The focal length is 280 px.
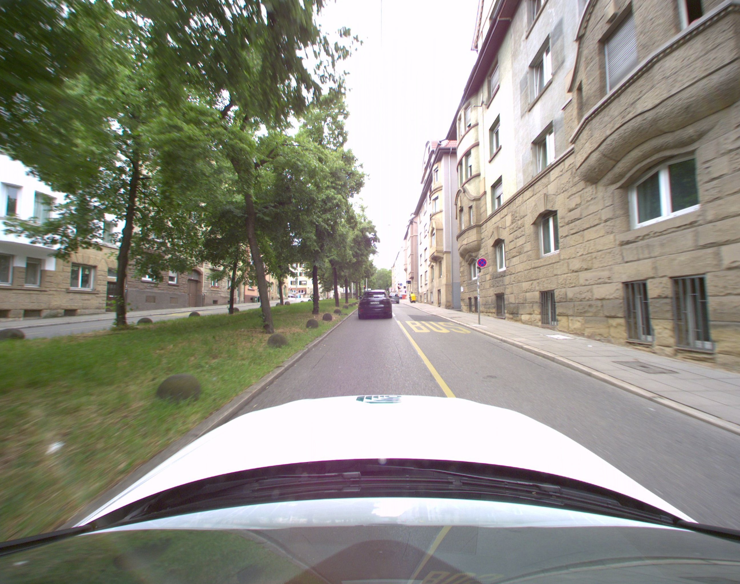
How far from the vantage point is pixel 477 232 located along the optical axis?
55.8 ft

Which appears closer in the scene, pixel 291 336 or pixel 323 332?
pixel 291 336

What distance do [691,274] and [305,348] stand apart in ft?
29.2

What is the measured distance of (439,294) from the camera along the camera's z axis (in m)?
29.5

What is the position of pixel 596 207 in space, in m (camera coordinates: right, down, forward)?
(6.41, -2.38, 8.01)

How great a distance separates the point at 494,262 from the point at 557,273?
5.68 meters

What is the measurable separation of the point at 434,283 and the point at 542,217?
68.2 feet

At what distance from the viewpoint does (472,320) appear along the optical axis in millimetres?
14108

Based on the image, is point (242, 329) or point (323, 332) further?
point (323, 332)

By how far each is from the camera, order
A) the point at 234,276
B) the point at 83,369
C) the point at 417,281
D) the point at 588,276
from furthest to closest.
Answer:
the point at 417,281, the point at 234,276, the point at 588,276, the point at 83,369

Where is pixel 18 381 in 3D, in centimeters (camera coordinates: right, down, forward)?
(-479, 121, 372)

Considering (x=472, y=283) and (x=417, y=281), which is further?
(x=417, y=281)

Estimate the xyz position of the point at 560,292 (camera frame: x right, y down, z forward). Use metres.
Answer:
(6.41, 0.06, 9.57)

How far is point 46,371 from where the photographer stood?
13.1 ft

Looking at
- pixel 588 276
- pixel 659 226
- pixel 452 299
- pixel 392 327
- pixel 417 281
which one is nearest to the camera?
pixel 659 226

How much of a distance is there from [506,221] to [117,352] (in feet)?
48.7

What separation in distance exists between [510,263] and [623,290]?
623cm

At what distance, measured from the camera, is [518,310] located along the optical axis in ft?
40.9

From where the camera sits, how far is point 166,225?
383 inches

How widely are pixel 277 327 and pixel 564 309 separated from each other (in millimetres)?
10089

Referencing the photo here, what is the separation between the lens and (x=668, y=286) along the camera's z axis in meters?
6.09

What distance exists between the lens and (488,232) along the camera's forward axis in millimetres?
15717

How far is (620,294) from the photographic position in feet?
23.8
